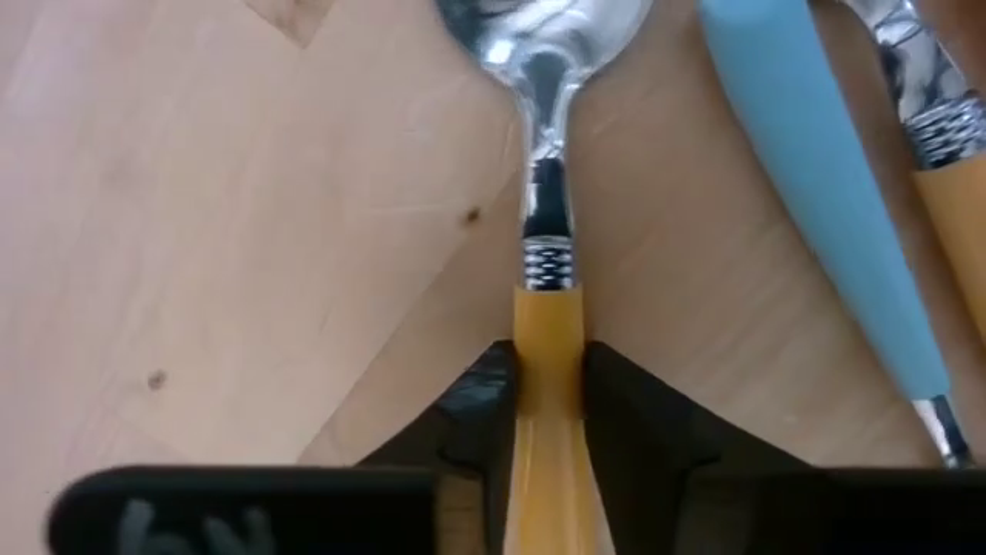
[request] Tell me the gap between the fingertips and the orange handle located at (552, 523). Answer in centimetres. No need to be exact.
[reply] I estimate 3 centimetres.
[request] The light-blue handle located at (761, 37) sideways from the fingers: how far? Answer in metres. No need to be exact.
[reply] Looks like 0.03 metres right.
